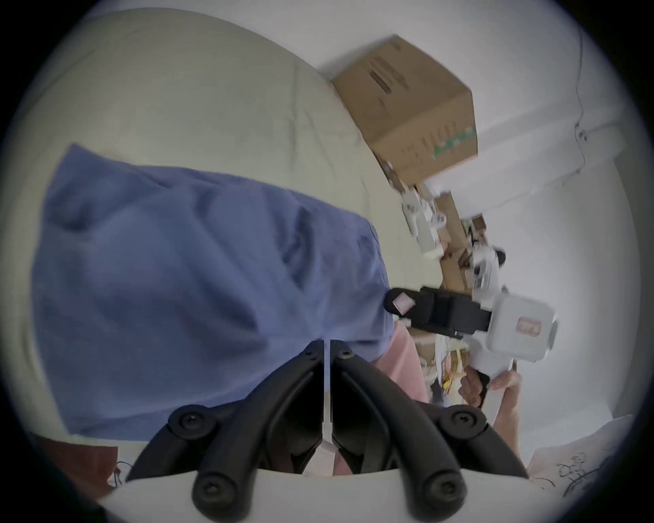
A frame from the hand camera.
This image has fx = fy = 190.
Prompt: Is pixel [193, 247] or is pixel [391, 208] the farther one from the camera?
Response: pixel [391, 208]

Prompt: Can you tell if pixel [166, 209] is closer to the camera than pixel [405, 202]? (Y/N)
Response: Y

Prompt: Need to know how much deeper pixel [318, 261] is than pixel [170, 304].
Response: 112 millimeters

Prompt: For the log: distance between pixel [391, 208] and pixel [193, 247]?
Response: 558 millimeters

